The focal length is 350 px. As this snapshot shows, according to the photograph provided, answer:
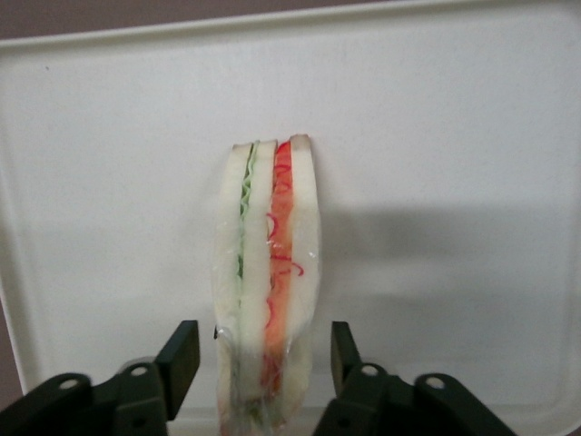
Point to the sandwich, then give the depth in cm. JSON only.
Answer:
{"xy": [268, 282], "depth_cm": 15.2}

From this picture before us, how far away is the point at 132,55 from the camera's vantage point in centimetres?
20.8

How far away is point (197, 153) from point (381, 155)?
11.2 centimetres

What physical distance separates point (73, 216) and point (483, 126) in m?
0.26

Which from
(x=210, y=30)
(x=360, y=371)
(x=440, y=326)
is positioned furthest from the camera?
(x=440, y=326)

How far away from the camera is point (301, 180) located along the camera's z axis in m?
0.17

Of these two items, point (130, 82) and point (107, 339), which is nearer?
point (130, 82)

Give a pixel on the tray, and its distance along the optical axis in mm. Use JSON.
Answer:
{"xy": [454, 136], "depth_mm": 205}

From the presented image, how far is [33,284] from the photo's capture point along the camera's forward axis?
241 mm

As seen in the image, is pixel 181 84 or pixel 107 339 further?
pixel 107 339

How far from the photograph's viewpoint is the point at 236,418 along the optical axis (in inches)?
5.87

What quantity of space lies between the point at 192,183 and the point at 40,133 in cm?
10.1

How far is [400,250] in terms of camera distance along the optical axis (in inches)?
8.64

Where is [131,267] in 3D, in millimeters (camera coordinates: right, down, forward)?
(-108, 30, 234)

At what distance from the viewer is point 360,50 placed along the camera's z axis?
199 mm

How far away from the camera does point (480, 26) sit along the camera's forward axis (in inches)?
7.59

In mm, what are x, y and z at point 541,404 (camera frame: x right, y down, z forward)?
(165, 121, 233)

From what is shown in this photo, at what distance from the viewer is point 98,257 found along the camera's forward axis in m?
0.23

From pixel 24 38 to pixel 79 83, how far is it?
0.04 metres
